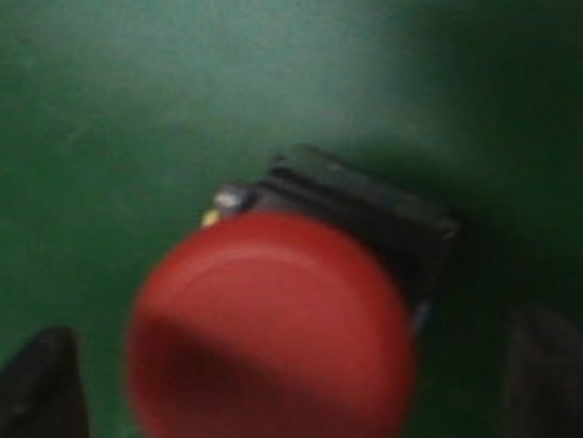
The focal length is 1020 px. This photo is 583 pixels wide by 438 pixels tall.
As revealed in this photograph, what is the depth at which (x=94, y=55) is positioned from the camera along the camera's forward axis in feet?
0.689

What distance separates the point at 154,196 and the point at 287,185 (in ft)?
0.151

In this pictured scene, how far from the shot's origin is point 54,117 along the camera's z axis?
214 millimetres

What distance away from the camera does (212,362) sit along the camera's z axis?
0.413 feet

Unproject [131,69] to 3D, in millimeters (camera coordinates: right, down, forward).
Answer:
(-33, -31, 209)

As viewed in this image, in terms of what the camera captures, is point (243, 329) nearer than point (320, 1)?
Yes

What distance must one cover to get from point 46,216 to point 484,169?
9.2cm

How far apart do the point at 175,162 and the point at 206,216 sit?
0.013m

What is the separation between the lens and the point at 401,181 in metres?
0.201

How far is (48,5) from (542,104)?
10.2 cm

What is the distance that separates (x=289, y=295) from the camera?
123mm

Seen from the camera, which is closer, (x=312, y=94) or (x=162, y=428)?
(x=162, y=428)

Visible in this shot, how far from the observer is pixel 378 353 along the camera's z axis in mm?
123

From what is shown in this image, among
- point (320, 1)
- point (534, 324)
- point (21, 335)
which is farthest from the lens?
point (21, 335)

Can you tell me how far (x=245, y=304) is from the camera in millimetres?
124

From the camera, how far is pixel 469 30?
7.64 inches

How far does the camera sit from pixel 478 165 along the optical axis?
0.648 feet

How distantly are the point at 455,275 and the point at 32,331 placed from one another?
0.299 ft

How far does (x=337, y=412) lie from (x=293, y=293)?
0.015 metres

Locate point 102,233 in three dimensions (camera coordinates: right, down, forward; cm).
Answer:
(-4.0, 0.3, 21.6)

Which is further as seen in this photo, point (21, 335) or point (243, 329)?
point (21, 335)

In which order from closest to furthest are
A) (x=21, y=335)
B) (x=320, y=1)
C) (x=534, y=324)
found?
(x=534, y=324) < (x=320, y=1) < (x=21, y=335)

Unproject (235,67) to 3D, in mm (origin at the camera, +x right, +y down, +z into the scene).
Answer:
(-11, -31, 205)
